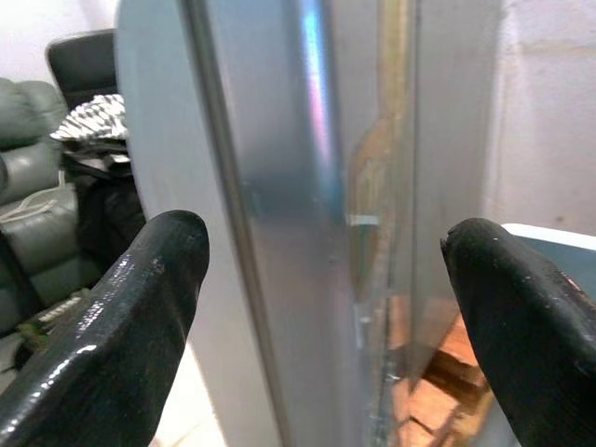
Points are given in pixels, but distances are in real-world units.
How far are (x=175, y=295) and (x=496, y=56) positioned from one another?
2.643 feet

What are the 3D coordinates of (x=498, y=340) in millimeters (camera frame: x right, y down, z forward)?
(42, 25, 78)

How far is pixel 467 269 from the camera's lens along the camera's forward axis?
90mm

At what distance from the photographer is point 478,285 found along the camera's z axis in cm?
8.5

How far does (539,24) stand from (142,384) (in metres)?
0.863

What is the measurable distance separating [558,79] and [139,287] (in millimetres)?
862

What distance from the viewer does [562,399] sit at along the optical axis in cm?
6.2

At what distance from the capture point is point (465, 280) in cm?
9.2

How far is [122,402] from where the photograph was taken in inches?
2.32

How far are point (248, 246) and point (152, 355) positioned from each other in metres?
0.078

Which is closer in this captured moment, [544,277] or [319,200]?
[544,277]

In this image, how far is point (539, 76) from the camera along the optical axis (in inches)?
28.12

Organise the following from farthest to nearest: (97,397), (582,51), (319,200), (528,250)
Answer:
(582,51) → (319,200) → (528,250) → (97,397)

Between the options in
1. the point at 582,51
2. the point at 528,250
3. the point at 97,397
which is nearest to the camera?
the point at 97,397

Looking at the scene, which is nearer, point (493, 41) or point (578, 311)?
point (578, 311)

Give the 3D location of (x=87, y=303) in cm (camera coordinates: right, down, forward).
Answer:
(-3.6, 1.4, 6.3)

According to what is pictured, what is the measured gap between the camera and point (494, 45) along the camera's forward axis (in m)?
0.676

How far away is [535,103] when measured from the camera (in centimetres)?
73.7

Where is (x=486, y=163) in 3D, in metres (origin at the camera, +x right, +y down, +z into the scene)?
(0.394, -0.117, 0.780)

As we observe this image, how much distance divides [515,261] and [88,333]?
7.8 cm

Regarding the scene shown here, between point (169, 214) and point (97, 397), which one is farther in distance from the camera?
point (169, 214)

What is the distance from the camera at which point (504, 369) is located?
7.6 centimetres
